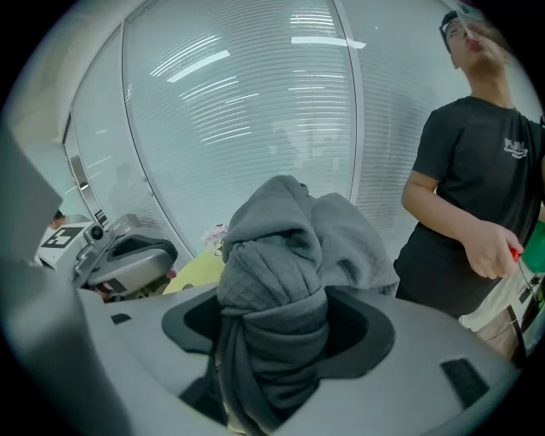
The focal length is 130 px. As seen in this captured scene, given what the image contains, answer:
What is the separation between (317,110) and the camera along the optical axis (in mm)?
380

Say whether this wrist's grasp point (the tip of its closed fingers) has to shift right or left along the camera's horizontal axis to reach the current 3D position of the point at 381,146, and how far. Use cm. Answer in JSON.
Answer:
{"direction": "right", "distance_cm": 45.4}

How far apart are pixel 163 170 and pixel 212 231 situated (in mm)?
466

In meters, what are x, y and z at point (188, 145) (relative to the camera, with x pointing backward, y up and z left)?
(-0.479, 0.337, 0.392)

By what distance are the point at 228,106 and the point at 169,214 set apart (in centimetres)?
73.7

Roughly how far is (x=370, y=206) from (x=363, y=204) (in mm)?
51

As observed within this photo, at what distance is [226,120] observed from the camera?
0.423 m

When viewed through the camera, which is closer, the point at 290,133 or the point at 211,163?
the point at 290,133

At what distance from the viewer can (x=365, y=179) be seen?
1.606 feet

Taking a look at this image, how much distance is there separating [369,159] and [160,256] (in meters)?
0.680

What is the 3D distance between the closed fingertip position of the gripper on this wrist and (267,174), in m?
0.509

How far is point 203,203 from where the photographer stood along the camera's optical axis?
660mm

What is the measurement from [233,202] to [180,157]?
0.358 metres

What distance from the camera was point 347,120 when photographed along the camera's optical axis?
0.383 metres

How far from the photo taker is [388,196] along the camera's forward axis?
51.8cm

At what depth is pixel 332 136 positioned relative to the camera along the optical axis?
1.411 feet

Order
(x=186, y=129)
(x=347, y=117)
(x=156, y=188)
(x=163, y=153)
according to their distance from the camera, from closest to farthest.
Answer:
(x=347, y=117), (x=186, y=129), (x=163, y=153), (x=156, y=188)

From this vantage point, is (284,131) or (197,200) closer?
(284,131)

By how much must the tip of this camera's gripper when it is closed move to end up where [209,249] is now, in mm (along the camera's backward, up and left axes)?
(-378, -76, 255)

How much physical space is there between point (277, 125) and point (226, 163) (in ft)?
0.887

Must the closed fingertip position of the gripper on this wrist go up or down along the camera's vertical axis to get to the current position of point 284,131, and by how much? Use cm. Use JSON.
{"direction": "up", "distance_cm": 39.0}

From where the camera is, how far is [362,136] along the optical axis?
0.390 meters

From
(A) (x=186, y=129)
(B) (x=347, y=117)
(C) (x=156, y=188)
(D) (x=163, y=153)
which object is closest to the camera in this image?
(B) (x=347, y=117)

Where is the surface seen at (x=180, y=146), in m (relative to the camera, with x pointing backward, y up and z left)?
(-0.481, 0.338, 0.439)

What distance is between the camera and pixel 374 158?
43.4 cm

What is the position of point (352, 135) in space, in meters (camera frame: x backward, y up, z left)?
(-0.407, 0.326, -0.312)

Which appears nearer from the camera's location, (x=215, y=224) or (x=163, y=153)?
(x=163, y=153)
